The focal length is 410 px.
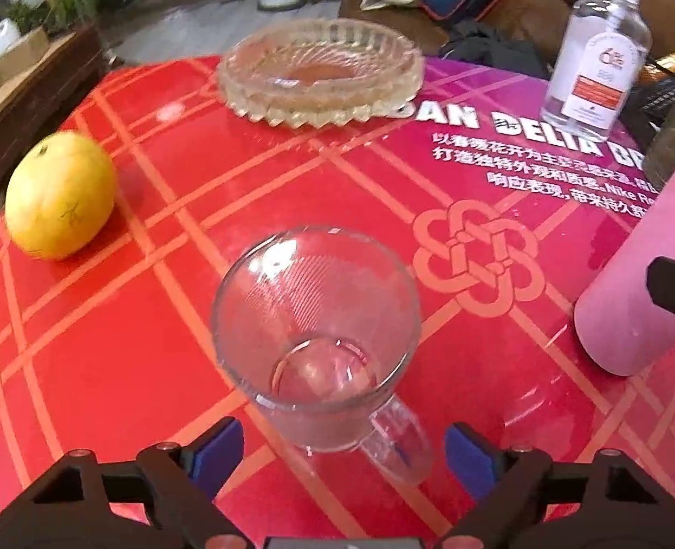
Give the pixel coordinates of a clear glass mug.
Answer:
(318, 336)

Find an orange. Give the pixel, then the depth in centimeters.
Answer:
(59, 196), 21.7 centimeters

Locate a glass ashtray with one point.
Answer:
(321, 73)

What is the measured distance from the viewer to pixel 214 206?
0.29m

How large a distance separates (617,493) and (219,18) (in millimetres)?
3237

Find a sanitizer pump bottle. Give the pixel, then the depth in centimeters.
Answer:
[597,70], 27.8 centimeters

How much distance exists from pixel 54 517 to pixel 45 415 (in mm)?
199

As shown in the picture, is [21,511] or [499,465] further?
[499,465]

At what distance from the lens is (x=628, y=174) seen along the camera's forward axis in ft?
1.04

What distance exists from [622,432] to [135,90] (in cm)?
56.7

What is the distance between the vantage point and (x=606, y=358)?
0.20m

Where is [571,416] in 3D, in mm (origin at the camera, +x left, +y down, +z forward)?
(-137, 78, 196)

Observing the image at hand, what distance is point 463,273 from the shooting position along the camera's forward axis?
0.824 ft

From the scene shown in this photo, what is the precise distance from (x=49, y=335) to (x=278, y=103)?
0.799 feet

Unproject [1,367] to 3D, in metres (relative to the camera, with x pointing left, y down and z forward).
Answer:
(0.246, 0.057, 0.214)

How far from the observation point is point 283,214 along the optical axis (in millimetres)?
280

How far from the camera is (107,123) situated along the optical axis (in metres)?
0.37

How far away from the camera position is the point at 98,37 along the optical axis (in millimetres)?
1677

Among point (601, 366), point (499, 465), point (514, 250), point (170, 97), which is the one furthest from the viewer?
point (170, 97)

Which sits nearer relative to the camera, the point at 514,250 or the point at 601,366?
the point at 601,366

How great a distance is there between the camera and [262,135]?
0.33 meters
